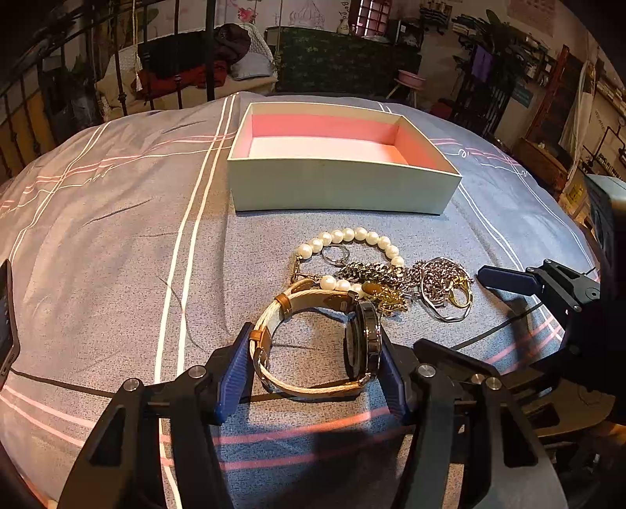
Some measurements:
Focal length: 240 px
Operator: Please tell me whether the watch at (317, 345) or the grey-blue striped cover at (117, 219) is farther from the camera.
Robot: Looks like the grey-blue striped cover.
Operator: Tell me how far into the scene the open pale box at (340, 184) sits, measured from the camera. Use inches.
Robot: It's 7.1 inches away.
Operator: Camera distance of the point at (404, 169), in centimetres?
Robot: It's about 17.2 centimetres away.
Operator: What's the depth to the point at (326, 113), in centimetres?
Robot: Looks like 25.9 centimetres.
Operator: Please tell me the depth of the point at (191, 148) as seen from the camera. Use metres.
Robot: 0.264 metres from the camera.
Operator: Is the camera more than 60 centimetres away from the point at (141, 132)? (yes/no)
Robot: no
